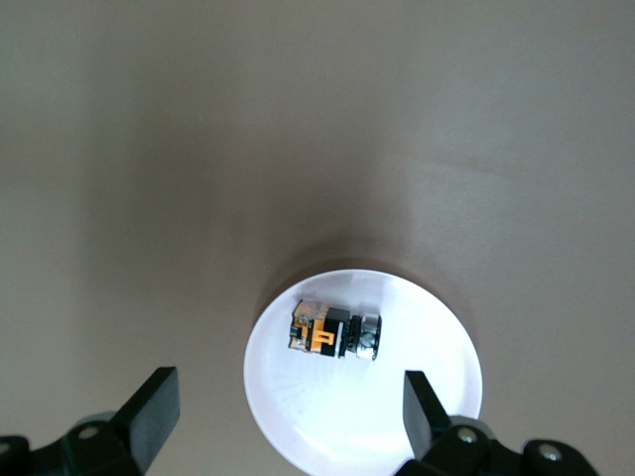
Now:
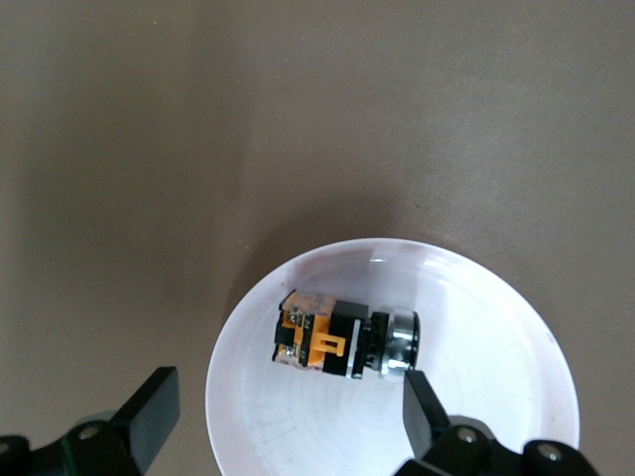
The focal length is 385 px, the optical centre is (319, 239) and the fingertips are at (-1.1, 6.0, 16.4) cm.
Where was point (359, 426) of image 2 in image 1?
[347, 388]
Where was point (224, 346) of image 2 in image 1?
[255, 338]
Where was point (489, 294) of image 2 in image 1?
[431, 307]
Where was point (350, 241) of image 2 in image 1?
[340, 270]
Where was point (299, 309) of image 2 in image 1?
[304, 316]
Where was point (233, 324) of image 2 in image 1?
[261, 324]
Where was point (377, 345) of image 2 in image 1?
[354, 337]
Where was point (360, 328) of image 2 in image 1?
[343, 327]
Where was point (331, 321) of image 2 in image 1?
[325, 323]
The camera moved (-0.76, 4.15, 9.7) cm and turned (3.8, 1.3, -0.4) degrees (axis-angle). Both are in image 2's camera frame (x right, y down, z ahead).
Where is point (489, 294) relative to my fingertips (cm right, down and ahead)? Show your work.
Same point in image 1: (431, 307)
Lens distortion: small
Corrected for the turn = (431, 307) rotated by (-3.8, -1.3, 0.4) degrees = (423, 334)
Shift in x = 423 - 489 = -66 px
Pixels from centre = 423 - 319 = 104 px
Depth = (focal length * move right - pixels from centre * move ahead) / shift = (385 * (-0.76) - 104 * 9.7) / (-66) = (-292.6 - 1008.8) / (-66) = -1301.4 / (-66) = 19.7 cm
Right of the camera = (x - centre x) * depth / focal length = (489 - 319) * 19.7 / 385 = 8.7 cm
Down from the camera = (y - centre y) * depth / focal length = (294 - 239) * 19.7 / 385 = 2.8 cm
Offset = (right, down, depth) - fingertips = (8.7, 2.8, 19.7) - (-1.1, 6.0, 16.4) = (9.8, -3.2, 3.3) cm
Between the fingers? no
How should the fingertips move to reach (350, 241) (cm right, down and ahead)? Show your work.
Same point in image 1: (340, 270)
Lens distortion: small
Corrected for the turn = (340, 270) rotated by (-3.8, -1.3, 0.4) degrees = (331, 296)
Shift in y = 296 - 241 = 55 px
Pixels from centre = 296 - 239 = 57 px
Depth = (focal length * move down - pixels from centre * move ahead) / shift = (385 * 4.15 - 57 * 9.7) / 55 = (1597.75 - 552.9) / 55 = 1044.85 / 55 = 19.0 cm
Right of the camera = (x - centre x) * depth / focal length = (350 - 319) * 19.0 / 385 = 1.5 cm
Down from the camera = (y - centre y) * depth / focal length = (241 - 239) * 19.0 / 385 = 0.1 cm
Offset = (right, down, depth) - fingertips = (1.5, 0.1, 19.0) - (-1.1, 6.0, 16.4) = (2.6, -5.9, 2.6) cm
Between the fingers? no
